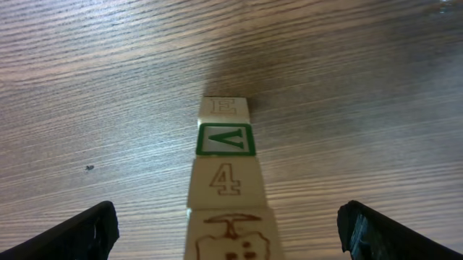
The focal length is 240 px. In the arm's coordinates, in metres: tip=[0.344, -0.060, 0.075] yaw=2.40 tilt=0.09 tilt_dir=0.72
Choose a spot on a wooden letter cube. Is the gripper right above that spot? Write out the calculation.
Wooden letter cube: at (227, 183)
Where the gripper would land: (232, 115)
Gap right in the picture: about -0.001 m
Gap up in the picture: about 0.010 m, ignoring height (the point only appears below the landing spot because of the viewpoint)
Picture right, in the arm's axes = (cos(yaw), sin(yaw)) = (cos(2.40), sin(2.40)) = (-0.737, 0.675)
Picture up, in the arm's axes = (-sin(yaw), cos(yaw)) = (-0.675, -0.737)
Move = gap right * picture right + gap up * picture up = -0.001 * (-0.737, 0.675) + 0.010 * (-0.675, -0.737) = (-0.006, -0.008) m
Target = tip + move = (0.344, -0.060) + (-0.006, -0.008) = (0.338, -0.068) m
Distance to move = sqrt((-0.006)^2 + (-0.008)^2) = 0.010 m
Lined up (within 0.02 m)? 0.010 < 0.02, so yes
